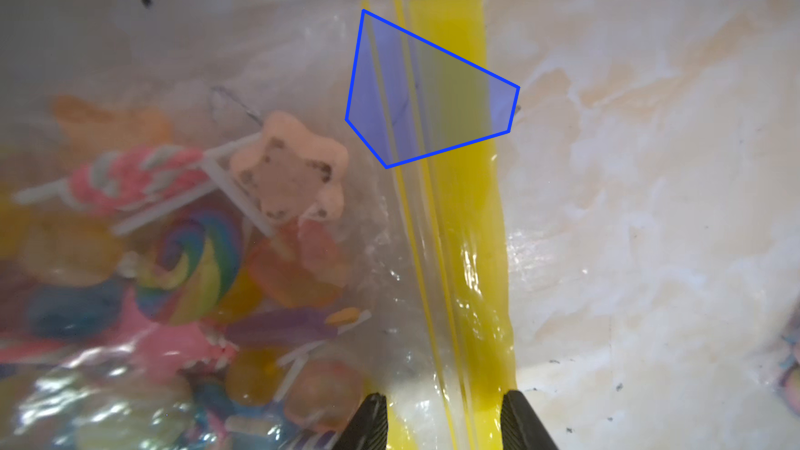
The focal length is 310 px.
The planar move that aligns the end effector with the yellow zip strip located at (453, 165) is 0.4 centimeters to the right and 6.8 centimeters up.
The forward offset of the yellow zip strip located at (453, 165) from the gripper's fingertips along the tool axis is 2.0 centimeters.
